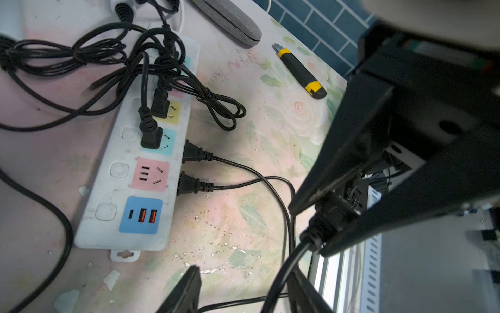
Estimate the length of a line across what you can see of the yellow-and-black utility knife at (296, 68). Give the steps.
Real size ≈ 16.4 cm
Edge pixels: (273, 44), (323, 97)
Size in the image = √((323 − 273)² + (97 − 44)²) = 73 px
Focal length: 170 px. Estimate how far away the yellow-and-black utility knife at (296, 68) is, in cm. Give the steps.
Depth = focal length × real size ÷ size in the image = 170 × 16.4 ÷ 73 = 38.2 cm
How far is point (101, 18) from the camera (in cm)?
26.3
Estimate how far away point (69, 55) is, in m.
0.22
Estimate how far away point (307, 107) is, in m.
0.39
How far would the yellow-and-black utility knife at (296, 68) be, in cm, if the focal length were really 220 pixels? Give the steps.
Depth = focal length × real size ÷ size in the image = 220 × 16.4 ÷ 73 = 49.4 cm
